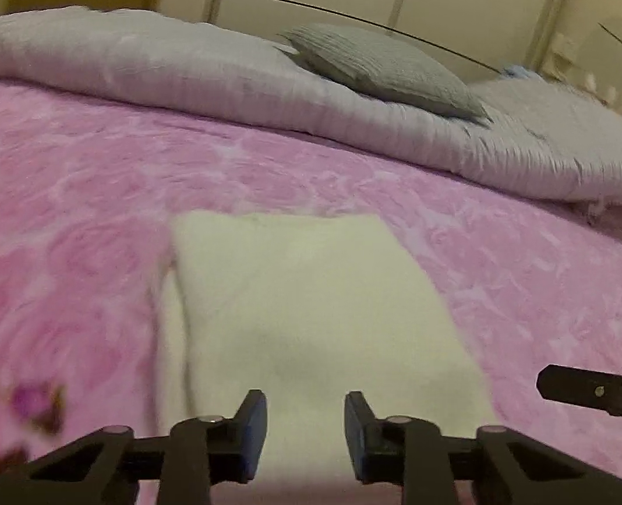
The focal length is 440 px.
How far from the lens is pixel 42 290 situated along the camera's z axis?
1.004 feet

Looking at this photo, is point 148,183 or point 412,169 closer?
point 148,183

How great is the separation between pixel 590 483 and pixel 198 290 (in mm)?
246

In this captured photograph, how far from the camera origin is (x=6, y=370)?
22.9 centimetres

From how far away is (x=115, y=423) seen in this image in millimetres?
229

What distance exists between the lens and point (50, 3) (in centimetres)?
163.9

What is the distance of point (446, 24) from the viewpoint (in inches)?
78.32

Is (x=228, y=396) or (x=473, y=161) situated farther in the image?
(x=473, y=161)

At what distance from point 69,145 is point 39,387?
43.8cm

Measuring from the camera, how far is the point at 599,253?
0.821m

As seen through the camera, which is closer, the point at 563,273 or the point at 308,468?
the point at 308,468

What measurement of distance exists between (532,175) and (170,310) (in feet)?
2.855

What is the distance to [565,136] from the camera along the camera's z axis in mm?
979

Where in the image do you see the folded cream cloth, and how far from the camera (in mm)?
(312, 303), 288 mm

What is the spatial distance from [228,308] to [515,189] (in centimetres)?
83.0

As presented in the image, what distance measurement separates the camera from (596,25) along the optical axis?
1641 mm

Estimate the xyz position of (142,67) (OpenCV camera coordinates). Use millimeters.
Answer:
(-301, -343, 705)

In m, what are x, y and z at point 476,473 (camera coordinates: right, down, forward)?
(0.037, 0.048, 0.082)
